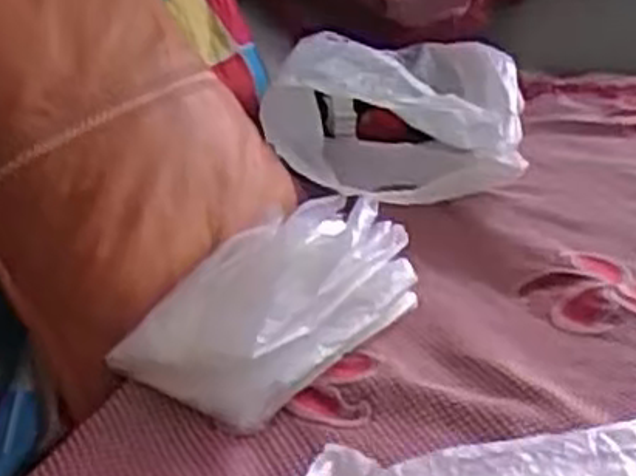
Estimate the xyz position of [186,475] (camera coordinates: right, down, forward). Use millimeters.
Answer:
(-91, 165, 744)

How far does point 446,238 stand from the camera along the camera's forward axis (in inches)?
39.24

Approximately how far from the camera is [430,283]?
938 millimetres

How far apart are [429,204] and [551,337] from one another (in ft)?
0.77

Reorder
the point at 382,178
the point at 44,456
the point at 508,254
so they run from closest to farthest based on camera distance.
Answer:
the point at 44,456 < the point at 508,254 < the point at 382,178

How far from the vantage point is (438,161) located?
112.8 cm

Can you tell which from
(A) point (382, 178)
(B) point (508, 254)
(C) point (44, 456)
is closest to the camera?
(C) point (44, 456)

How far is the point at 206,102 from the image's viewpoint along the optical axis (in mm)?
992

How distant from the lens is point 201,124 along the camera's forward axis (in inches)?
38.13

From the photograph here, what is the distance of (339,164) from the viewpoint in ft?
3.78

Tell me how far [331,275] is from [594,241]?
0.894 feet

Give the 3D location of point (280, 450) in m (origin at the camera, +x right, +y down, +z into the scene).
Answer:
(-0.026, 0.150, 0.758)

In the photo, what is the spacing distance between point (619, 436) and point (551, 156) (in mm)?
523

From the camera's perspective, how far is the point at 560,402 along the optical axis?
2.511 ft

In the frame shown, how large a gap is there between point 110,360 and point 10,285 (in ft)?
0.32

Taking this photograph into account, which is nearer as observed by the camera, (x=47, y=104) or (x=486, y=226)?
(x=47, y=104)

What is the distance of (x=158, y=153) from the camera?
84.0 cm

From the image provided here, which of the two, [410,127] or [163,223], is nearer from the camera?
[163,223]

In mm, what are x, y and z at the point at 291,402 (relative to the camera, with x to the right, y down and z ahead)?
(-19, 119, 777)

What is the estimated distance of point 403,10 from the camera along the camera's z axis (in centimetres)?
135.8

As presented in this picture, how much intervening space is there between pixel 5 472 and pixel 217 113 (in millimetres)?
388

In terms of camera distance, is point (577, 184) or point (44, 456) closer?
point (44, 456)

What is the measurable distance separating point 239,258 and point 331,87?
30.8 centimetres
